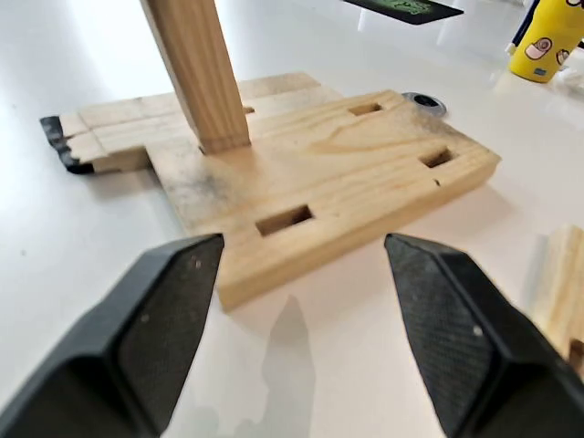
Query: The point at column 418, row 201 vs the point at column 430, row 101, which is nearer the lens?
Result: The point at column 418, row 201.
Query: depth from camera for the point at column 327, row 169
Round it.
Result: 7 in.
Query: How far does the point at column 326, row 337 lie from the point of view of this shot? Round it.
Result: 6 in.
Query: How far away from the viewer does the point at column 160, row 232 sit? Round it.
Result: 7 in.
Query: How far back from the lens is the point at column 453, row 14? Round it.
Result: 25 in.
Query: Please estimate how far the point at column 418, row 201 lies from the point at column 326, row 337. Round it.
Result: 4 in.
